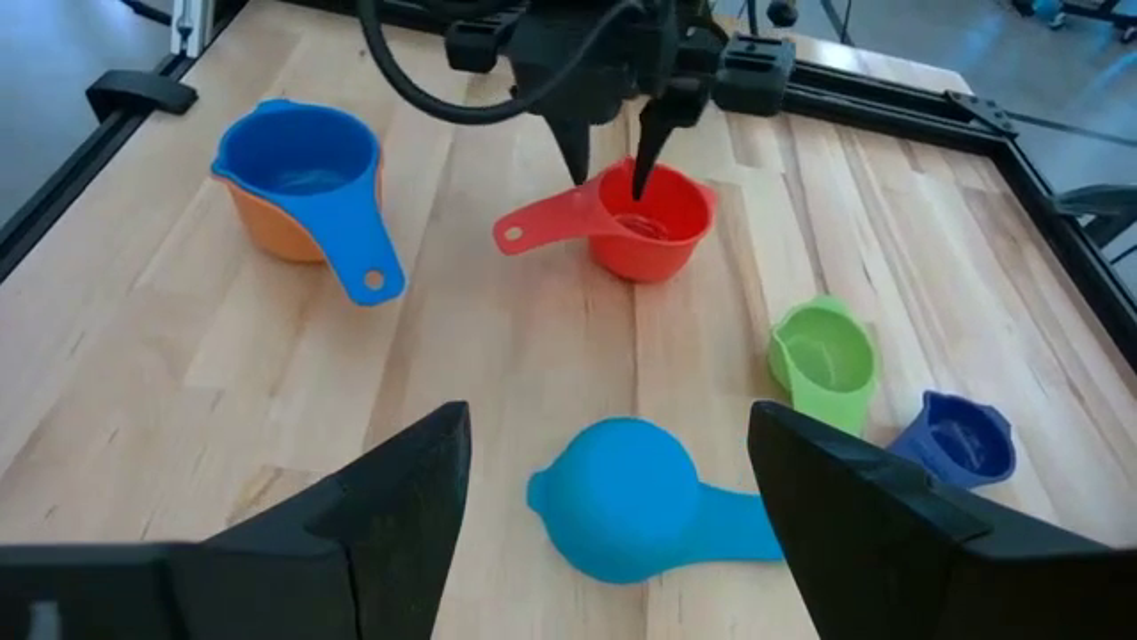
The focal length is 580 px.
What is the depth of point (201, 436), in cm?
26.6
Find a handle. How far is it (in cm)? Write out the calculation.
Pixel: (338, 214)
Edges: (328, 192), (361, 305)
Size in the image = √((361 - 328)² + (305 - 192)²) = 118 px
Physical size ≈ 5.9 cm
Distance = focal length × physical size / size in the image = 580 × 5.9 / 118 = 29.0 cm
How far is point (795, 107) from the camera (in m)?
0.557
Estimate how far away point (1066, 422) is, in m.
0.385
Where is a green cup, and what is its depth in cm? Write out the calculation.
Pixel: (823, 354)
Edges: (771, 345), (874, 374)
Size in the image = √((874 - 771)² + (374 - 345)²) = 107 px
Physical size ≈ 6.2 cm
Distance = focal length × physical size / size in the image = 580 × 6.2 / 107 = 33.6 cm
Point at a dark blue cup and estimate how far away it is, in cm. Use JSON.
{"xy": [953, 441], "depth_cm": 34.1}
